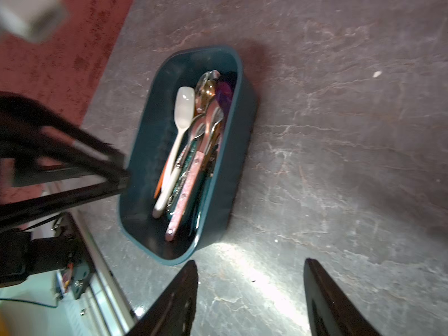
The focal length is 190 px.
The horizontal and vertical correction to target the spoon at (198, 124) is 8cm to the left and 1cm up.
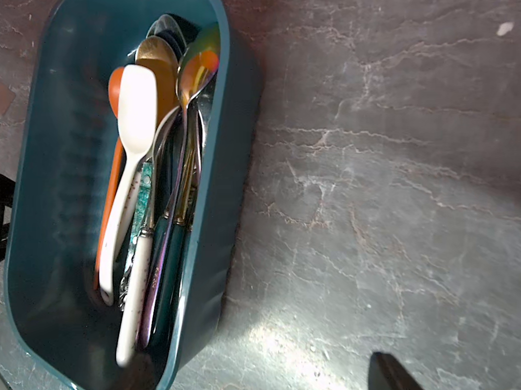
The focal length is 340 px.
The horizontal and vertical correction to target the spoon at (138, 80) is 9cm to the left and 4cm up.
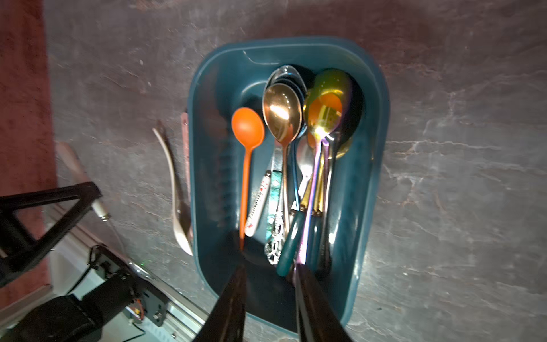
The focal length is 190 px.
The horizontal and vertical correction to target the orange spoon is 3cm to the left and 3cm up.
